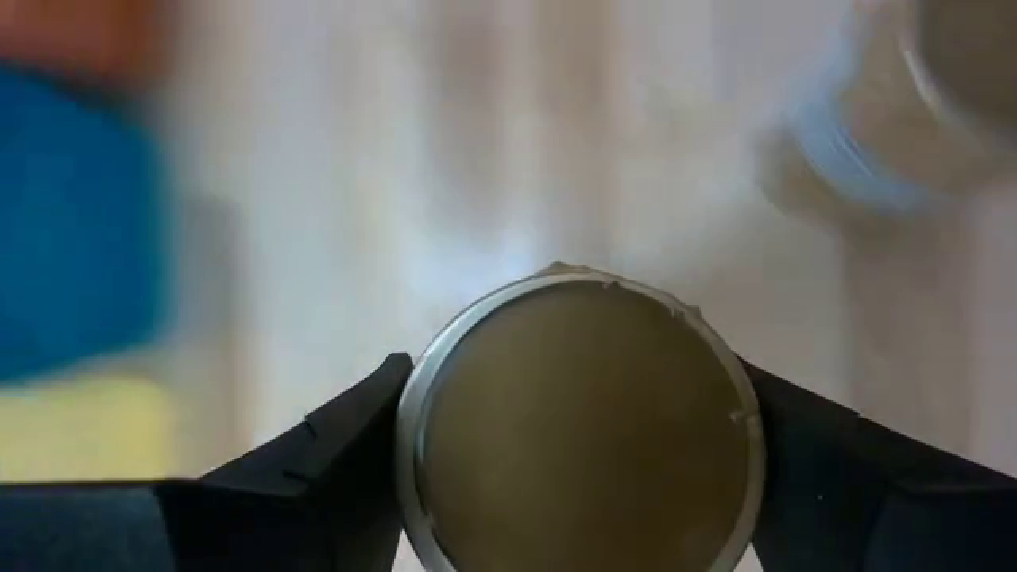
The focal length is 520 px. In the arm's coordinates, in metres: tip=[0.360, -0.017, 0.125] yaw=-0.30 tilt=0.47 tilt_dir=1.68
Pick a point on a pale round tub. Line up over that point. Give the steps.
Pale round tub: at (580, 421)
Where the gripper would land: (560, 380)
Error right in the picture ≈ 0.007 m
Error up in the picture ≈ -0.003 m
Picture right, in the arm's axes = (cos(yaw), sin(yaw)) = (cos(-0.30), sin(-0.30)) = (0.955, -0.296)
Picture up, in the arm's axes = (-sin(yaw), cos(yaw)) = (0.296, 0.955)
Move = error right · picture right + error up · picture up = 0.007 · (0.955, -0.296) + (-0.003) · (0.296, 0.955) = (0.006, -0.005) m
New position = tip + move = (0.360, -0.017) + (0.006, -0.005) = (0.366, -0.022) m
Length of the move = √(0.006² + (-0.005)²) = 0.008 m
Lined up before the move (within 0.02 m)? 0.008 < 0.02, so yes
